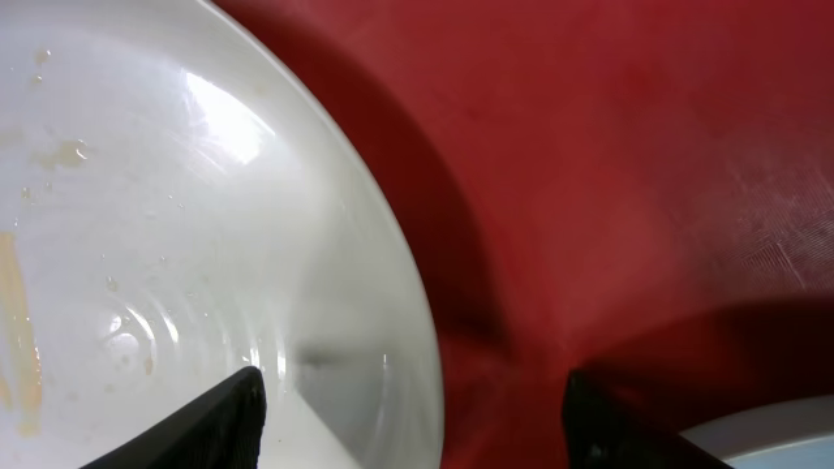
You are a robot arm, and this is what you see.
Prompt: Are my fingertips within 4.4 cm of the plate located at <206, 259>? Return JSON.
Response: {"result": false}

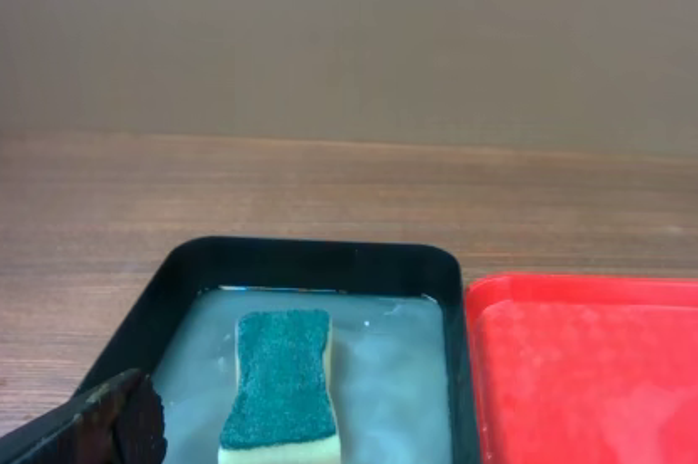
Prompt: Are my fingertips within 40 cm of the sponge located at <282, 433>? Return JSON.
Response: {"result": true}

